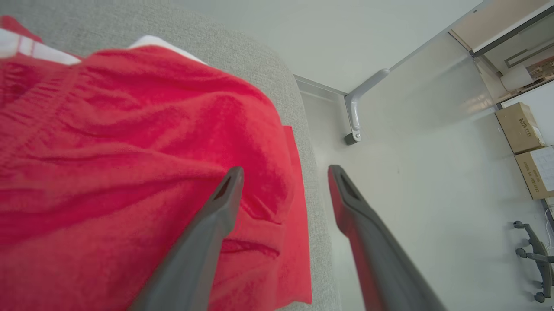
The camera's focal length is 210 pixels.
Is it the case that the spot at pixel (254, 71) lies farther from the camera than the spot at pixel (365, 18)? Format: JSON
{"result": false}

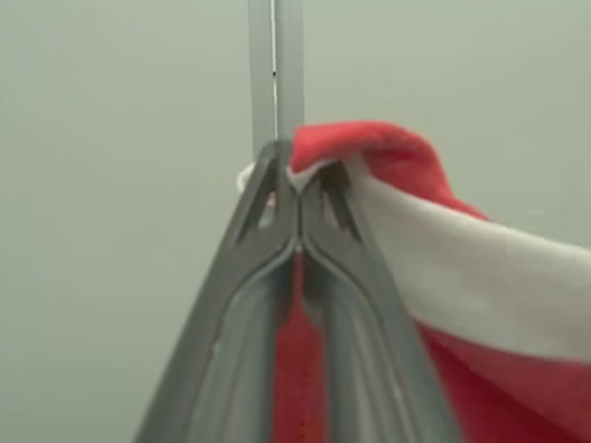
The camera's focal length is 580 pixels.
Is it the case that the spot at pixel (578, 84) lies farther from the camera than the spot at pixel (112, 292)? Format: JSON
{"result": true}

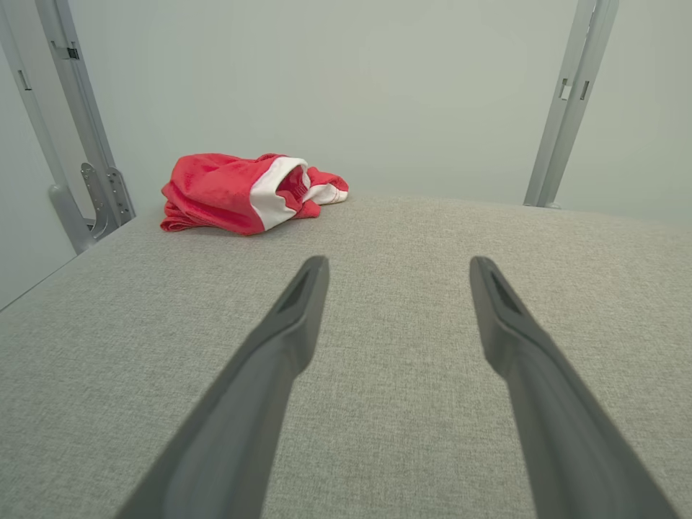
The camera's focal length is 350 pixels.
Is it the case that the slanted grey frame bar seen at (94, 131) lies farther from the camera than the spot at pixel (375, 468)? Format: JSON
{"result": true}

